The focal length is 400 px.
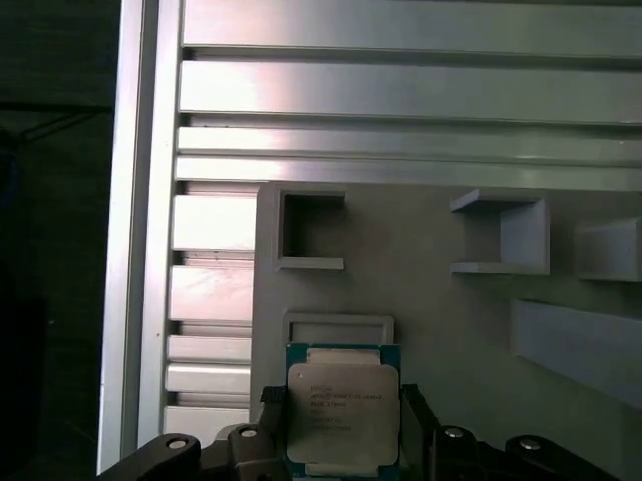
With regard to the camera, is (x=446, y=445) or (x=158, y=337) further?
(x=158, y=337)

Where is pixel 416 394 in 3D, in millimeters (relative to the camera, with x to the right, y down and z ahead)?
(36, 56, 148)

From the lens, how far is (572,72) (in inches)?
9.01

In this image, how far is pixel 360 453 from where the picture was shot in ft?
0.488

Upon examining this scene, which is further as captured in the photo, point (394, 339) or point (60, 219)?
point (60, 219)

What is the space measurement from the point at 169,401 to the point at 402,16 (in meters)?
0.261

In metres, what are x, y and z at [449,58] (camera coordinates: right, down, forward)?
(0.077, -0.109, 0.232)

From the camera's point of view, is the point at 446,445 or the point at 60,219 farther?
the point at 60,219

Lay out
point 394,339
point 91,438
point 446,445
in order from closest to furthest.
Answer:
point 446,445 < point 394,339 < point 91,438

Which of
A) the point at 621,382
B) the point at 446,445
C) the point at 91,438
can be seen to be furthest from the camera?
the point at 91,438

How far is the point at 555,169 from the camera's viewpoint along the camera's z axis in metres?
0.227

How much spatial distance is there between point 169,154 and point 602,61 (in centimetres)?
25.8

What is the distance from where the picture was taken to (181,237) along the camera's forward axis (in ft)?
0.748

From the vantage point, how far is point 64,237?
1077mm

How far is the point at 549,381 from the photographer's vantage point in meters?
0.215

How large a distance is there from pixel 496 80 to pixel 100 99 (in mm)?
1176

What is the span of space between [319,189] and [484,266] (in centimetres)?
8.2

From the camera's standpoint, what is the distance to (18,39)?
3.684ft

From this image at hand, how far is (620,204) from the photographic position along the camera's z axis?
0.722ft

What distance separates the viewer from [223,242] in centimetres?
22.8

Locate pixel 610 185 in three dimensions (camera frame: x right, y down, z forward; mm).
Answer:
(167, -34, 226)

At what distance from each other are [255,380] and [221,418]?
0.032 metres

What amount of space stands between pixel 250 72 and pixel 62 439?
1199 mm
